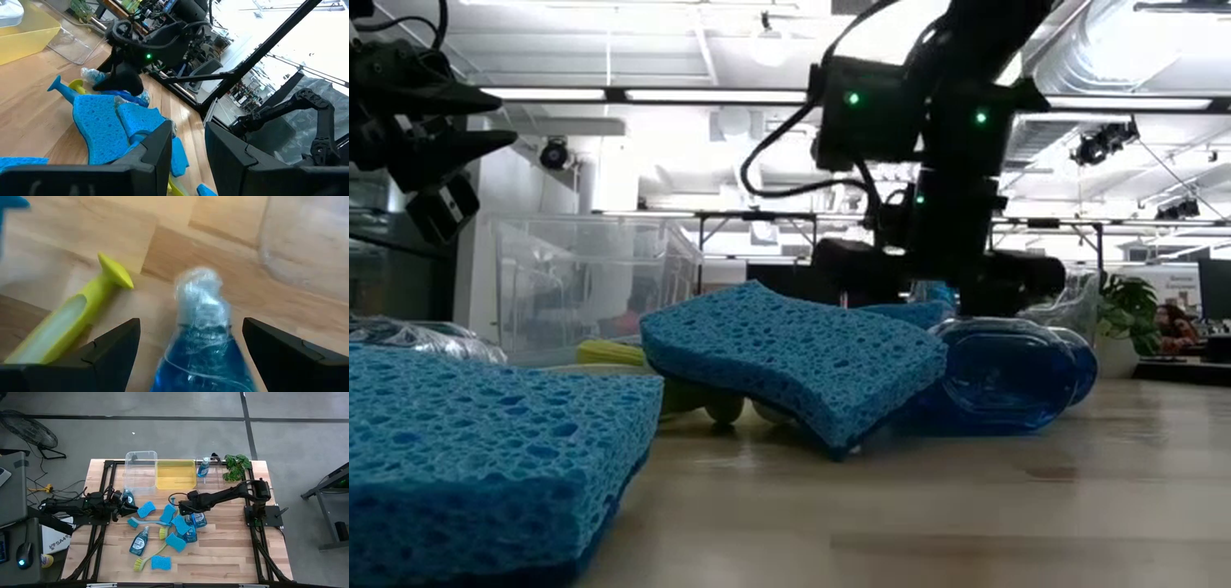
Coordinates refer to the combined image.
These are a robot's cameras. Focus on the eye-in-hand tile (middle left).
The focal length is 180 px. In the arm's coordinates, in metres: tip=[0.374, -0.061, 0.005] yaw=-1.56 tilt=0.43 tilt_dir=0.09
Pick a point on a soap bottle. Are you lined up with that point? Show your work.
Soap bottle: at (202, 343)
Going straight down, the gripper lands at: (194, 322)
Gap right in the image: about 0.004 m
Gap up in the image: about -0.013 m
Image right, in the arm's axes = (cos(yaw), sin(yaw)) = (cos(-1.56), sin(-1.56)) = (0.011, -1.000)
Image up, in the arm's axes = (-sin(yaw), cos(yaw)) = (1.000, 0.011)
Move = gap right * image right + gap up * image up = 0.004 * (0.011, -1.000) + (-0.013) * (1.000, 0.011) = (-0.013, -0.004) m
Target = tip + move = (0.374, -0.061) + (-0.013, -0.004) = (0.361, -0.065) m
Distance to move = sqrt((-0.013)^2 + (-0.004)^2) = 0.014 m
Lined up (within 0.02 m)? 0.014 < 0.02, so yes
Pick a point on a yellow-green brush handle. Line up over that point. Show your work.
Yellow-green brush handle: at (71, 326)
Going straight down, the gripper lands at: (194, 322)
Gap right in the image: about -0.077 m
Gap up in the image: about -0.002 m
Image right, in the arm's axes = (cos(yaw), sin(yaw)) = (cos(-1.56), sin(-1.56)) = (0.011, -1.000)
Image up, in the arm's axes = (-sin(yaw), cos(yaw)) = (1.000, 0.011)
Move = gap right * image right + gap up * image up = -0.077 * (0.011, -1.000) + (-0.002) * (1.000, 0.011) = (-0.003, 0.077) m
Target = tip + move = (0.374, -0.061) + (-0.003, 0.077) = (0.371, 0.016) m
Distance to move = sqrt((-0.003)^2 + 0.077^2) = 0.077 m
Lined up before moving (within 0.02 m)? 0.077 >= 0.02, so no
